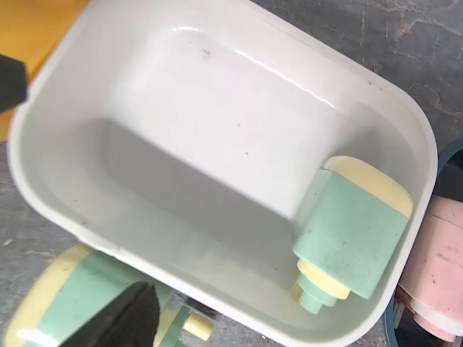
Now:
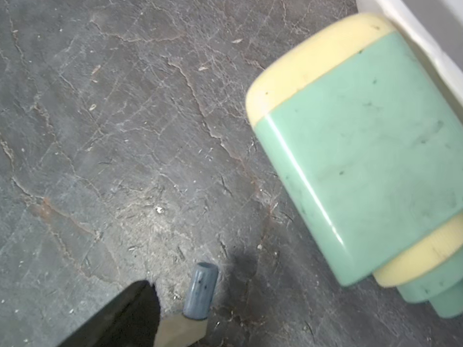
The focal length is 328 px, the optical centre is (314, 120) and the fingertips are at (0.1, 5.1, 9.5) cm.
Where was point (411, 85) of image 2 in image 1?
[99, 290]
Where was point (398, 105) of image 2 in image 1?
[96, 304]
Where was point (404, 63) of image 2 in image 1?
[91, 279]
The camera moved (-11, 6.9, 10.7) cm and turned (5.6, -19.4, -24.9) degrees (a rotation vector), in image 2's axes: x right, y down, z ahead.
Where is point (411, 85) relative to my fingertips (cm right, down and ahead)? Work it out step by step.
Same point in image 1: (99, 290)
Lens distortion: small
Corrected for the turn = (99, 290) rotated by (-5.6, 19.4, 24.9) degrees = (177, 226)
Disparity in x = 177 - 411 = -234 px
Pixels from centre = 177 - 314 = -137 px
Depth = (focal length * move right - pixels from centre * move ahead) / disparity = (328 * (-11) - (-137) * 10.7) / (-234) = (-3608 - (-1465.9)) / (-234) = -2142.1 / (-234) = 9.2 cm
Right of the camera = (x - centre x) * depth / focal length = (411 - 314) * 9.2 / 328 = 2.7 cm
Down from the camera = (y - centre y) * depth / focal length = (85 - 120) * 9.2 / 328 = -1.0 cm
From the fingertips = (right, down, depth) - fingertips = (2.7, -1.0, 9.2) - (0.1, 5.1, 9.5) = (2.6, -6.1, -0.3) cm
Is that point where the fingertips would close? no
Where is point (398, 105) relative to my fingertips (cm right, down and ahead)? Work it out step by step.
Same point in image 1: (96, 304)
Lens distortion: small
Corrected for the turn = (96, 304) rotated by (-5.6, 19.4, 24.9) degrees = (170, 236)
Disparity in x = 170 - 398 = -228 px
Pixels from centre = 170 - 314 = -144 px
Depth = (focal length * move right - pixels from centre * move ahead) / disparity = (328 * (-11) - (-144) * 10.7) / (-228) = (-3608 - (-1540.8)) / (-228) = -2067.2 / (-228) = 9.1 cm
Right of the camera = (x - centre x) * depth / focal length = (398 - 314) * 9.1 / 328 = 2.3 cm
Down from the camera = (y - centre y) * depth / focal length = (105 - 120) * 9.1 / 328 = -0.4 cm
From the fingertips = (right, down, depth) - fingertips = (2.3, -0.4, 9.1) - (0.1, 5.1, 9.5) = (2.2, -5.5, -0.4) cm
Is that point where the fingertips would close? no
